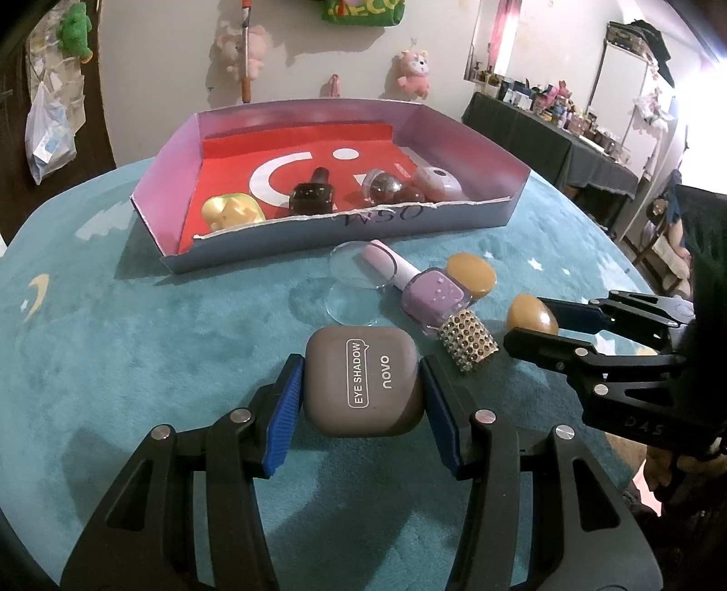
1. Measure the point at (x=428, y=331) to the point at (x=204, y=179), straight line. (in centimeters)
Around 27.5 centimeters
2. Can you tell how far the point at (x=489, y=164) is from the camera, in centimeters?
Around 26.1 centimeters
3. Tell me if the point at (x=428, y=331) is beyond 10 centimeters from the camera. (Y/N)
Y
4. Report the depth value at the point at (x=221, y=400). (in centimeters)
Around 12.2 centimeters
